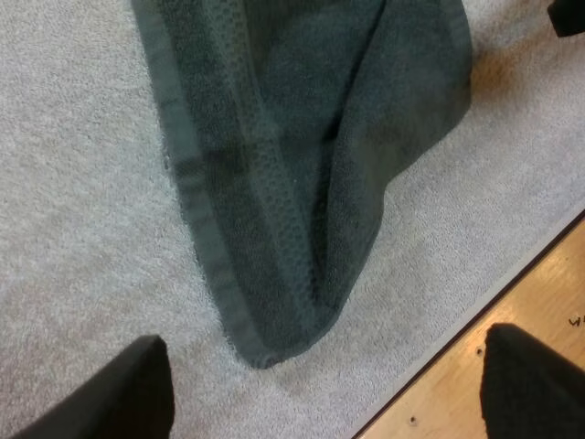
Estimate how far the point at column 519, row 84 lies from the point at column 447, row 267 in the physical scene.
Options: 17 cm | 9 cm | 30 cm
17 cm
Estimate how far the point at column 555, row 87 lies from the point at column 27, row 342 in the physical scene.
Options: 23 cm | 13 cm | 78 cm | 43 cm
43 cm
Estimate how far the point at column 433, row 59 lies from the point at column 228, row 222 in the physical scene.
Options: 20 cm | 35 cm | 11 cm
20 cm
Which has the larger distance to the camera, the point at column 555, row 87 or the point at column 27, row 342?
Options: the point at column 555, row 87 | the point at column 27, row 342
the point at column 555, row 87
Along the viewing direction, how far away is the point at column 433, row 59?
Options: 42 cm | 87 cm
42 cm
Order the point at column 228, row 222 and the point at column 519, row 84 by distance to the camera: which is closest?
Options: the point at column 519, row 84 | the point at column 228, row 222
the point at column 228, row 222
